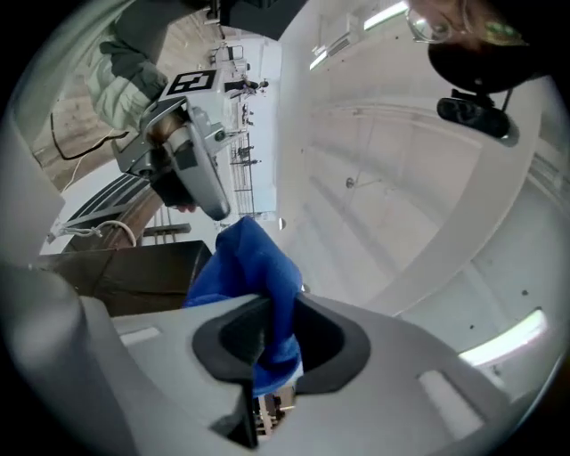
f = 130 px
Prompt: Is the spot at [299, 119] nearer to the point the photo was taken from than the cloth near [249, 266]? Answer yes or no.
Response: No.

